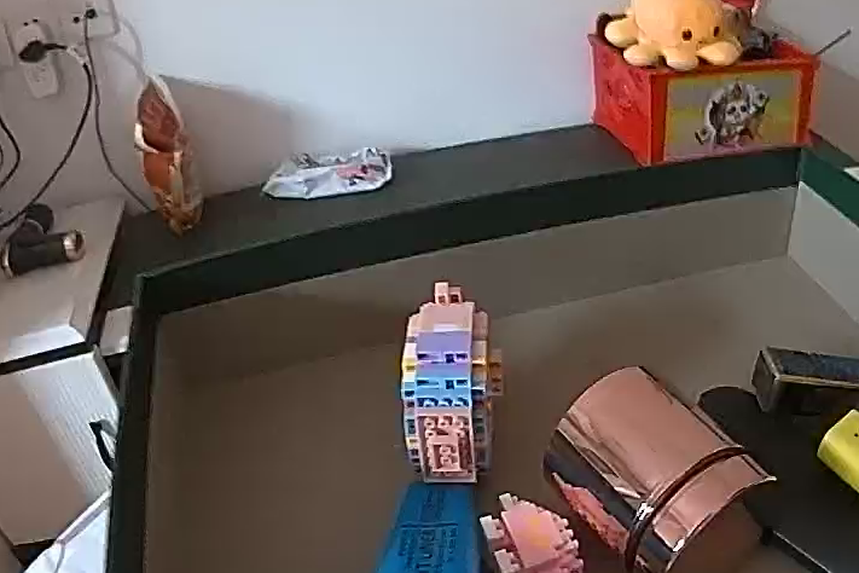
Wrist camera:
- Counting the block toy and the rose-gold cup, how many lie further left in the image than the rose-gold cup: none or one?
[A] none
[B] one
- [B]
- An arrow in the image starts at the block toy and ends at the rose-gold cup. Ignoring vertical movement, which way does it point, left or right?
[A] left
[B] right
- [B]
- After a vertical flip of this frame, where would the shallow dark green box @ (133,550) appear: left or right?
[A] right
[B] left
- [B]
